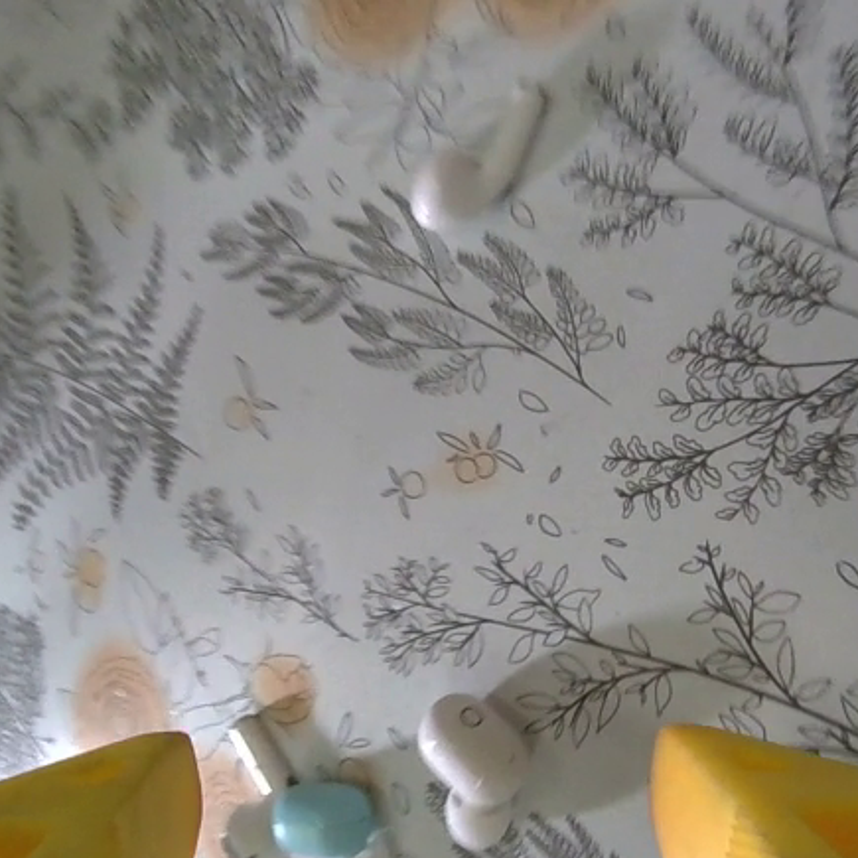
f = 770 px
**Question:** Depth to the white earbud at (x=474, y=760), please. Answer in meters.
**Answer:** 0.138 meters

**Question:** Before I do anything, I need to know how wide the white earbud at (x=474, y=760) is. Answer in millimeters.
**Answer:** 17 millimeters

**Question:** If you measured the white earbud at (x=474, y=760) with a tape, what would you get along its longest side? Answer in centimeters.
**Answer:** 2.8 centimeters

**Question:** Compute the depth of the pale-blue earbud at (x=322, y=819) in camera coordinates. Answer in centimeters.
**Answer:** 15.4 centimeters

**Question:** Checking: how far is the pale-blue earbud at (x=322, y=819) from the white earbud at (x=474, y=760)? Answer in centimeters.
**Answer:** 3.8 centimeters

